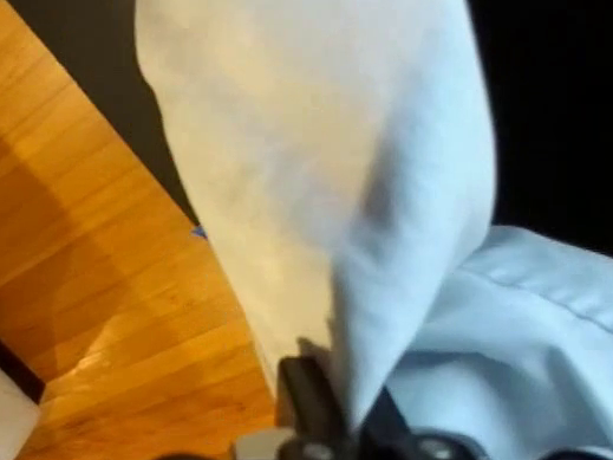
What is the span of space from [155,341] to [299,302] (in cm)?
179.6

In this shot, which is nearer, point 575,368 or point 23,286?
point 575,368

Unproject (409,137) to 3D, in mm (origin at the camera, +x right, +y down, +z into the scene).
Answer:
(17, -16, 156)

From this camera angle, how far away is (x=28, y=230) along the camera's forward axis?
181.0cm

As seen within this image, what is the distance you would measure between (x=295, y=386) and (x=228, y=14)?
0.07 metres

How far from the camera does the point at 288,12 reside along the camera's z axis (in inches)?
6.30

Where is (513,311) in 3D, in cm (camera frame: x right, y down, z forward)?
(4.0, 1.6, 17.6)

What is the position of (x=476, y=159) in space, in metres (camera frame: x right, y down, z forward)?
(0.029, -0.012, 0.159)

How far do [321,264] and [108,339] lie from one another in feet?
6.12

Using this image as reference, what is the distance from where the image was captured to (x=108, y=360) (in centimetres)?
199.0

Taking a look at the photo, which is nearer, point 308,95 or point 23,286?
point 308,95

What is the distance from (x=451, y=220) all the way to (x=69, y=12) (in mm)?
543

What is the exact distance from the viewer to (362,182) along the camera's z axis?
15.9cm

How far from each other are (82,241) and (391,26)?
1.71 meters

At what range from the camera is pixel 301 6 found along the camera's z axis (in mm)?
159

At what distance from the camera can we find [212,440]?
2070 mm

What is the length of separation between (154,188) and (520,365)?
153.1cm

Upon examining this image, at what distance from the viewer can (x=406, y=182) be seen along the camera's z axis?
15.7 centimetres

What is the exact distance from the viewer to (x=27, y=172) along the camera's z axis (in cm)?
171.9

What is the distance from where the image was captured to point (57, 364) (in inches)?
80.75

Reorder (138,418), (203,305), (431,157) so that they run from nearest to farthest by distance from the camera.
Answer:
(431,157), (203,305), (138,418)

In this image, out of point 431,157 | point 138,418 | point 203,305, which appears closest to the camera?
point 431,157
